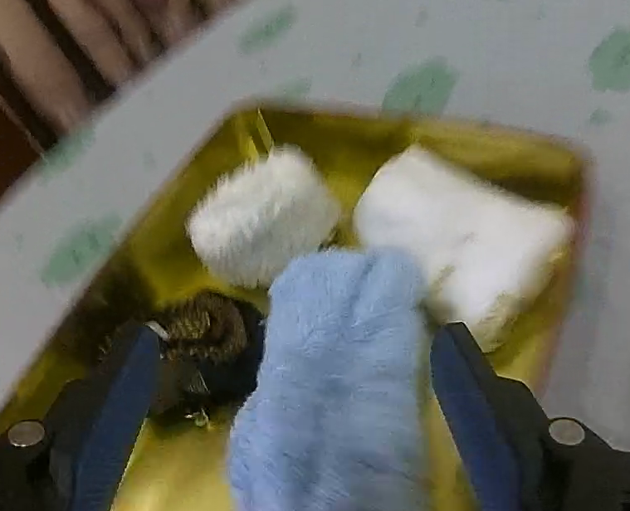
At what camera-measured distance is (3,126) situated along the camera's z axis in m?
0.694

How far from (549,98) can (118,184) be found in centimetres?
27.9

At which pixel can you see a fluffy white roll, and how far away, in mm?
(264, 220), 202 mm

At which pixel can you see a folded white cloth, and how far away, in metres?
[467, 236], 0.181 metres

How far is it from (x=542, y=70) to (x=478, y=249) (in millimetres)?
160

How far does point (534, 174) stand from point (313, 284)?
0.095m

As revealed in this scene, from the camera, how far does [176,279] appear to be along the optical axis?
23.9 cm

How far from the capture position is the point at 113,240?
11.66 inches

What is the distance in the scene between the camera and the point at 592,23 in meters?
0.275

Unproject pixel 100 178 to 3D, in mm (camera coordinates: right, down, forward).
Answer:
(-154, -53, 342)

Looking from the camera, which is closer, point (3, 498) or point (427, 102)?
point (3, 498)

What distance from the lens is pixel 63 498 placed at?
0.066 meters

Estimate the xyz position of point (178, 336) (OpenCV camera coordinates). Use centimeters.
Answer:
(-5.5, 3.3, 19.9)

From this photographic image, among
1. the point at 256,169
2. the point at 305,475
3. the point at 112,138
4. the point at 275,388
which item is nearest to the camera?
the point at 305,475

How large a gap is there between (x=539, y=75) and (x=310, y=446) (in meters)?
0.241

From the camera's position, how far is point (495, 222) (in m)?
0.178

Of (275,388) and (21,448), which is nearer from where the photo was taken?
(21,448)

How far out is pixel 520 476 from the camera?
71mm

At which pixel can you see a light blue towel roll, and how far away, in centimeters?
(339, 407), 15.3 centimeters

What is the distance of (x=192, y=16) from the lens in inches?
27.68
